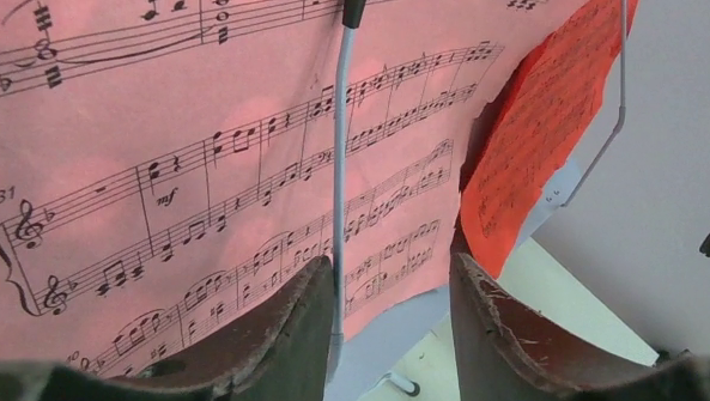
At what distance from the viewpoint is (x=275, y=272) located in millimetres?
185

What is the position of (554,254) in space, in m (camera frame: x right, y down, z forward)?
(0.401, 0.108, 1.000)

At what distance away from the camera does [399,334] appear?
0.27 m

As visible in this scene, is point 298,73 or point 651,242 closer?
point 298,73

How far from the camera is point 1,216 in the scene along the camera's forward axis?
99 millimetres

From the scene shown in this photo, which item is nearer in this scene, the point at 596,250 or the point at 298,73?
the point at 298,73

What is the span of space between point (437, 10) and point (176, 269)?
0.370 feet

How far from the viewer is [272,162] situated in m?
0.15

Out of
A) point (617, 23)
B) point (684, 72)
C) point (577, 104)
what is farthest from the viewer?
point (684, 72)

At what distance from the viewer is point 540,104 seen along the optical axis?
282mm

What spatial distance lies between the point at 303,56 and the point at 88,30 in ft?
0.19

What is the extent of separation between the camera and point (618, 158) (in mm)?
835

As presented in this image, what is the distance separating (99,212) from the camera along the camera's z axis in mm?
115

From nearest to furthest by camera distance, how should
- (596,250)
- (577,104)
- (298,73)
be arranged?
1. (298,73)
2. (577,104)
3. (596,250)

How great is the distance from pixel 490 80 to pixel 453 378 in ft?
2.03

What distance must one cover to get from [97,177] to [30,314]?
0.109 ft

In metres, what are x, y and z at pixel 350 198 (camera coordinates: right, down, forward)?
(-0.001, -0.001, 0.199)

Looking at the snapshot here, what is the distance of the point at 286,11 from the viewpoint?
12.7 centimetres

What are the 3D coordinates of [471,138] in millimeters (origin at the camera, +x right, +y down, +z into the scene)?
(58, -31, 252)

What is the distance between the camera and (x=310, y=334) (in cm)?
10.2

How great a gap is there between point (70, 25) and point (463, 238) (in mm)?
241

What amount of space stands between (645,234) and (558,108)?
66.2 cm

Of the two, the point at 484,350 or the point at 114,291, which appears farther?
the point at 114,291
